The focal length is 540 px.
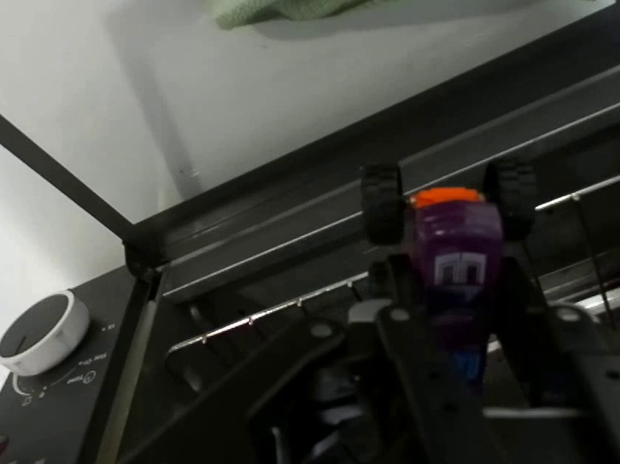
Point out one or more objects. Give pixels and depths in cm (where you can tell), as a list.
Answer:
- big wheels (381, 204): 16.2 cm
- wire rack (252, 321)

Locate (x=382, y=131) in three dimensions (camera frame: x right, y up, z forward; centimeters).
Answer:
(3.5, 4.8, 25.5)

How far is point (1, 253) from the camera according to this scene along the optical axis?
0.337 m

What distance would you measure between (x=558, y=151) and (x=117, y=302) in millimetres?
227

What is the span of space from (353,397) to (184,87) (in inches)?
7.51

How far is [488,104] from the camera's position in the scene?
242 millimetres

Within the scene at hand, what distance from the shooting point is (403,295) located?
0.143 meters

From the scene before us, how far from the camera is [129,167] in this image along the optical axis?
0.926 feet

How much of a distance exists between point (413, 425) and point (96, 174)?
234 millimetres

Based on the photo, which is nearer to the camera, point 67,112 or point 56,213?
point 67,112

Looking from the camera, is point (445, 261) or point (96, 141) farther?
point (96, 141)

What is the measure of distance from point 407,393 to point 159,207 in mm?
226

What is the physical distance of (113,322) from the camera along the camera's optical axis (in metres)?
0.272

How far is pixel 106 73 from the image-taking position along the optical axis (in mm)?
254

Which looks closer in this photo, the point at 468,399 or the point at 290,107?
the point at 468,399

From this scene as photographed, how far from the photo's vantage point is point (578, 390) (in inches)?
3.52

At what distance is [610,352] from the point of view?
101 millimetres

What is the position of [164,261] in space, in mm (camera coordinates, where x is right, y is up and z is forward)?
(-79, -16, 301)
